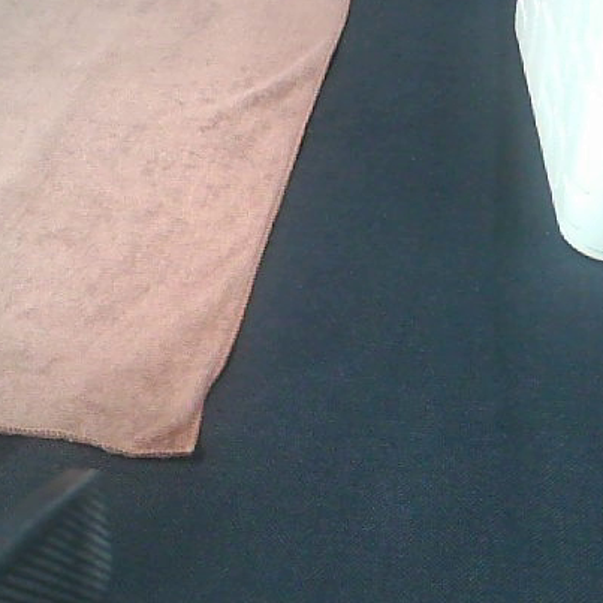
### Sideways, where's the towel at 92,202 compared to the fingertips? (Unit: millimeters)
left 181 millimeters

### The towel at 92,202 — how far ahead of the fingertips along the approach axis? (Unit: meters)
around 0.403 meters

